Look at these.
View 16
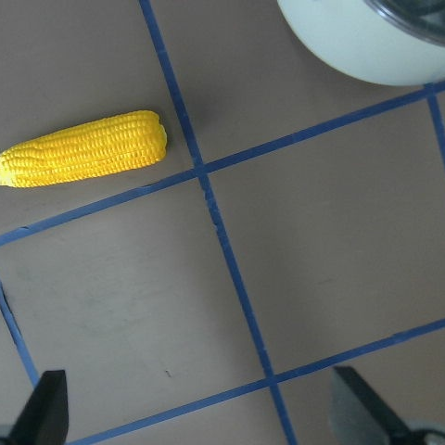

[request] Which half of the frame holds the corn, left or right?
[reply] Left.
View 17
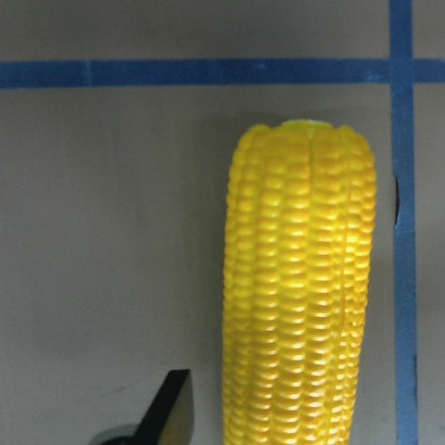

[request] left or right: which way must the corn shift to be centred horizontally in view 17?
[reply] Left.
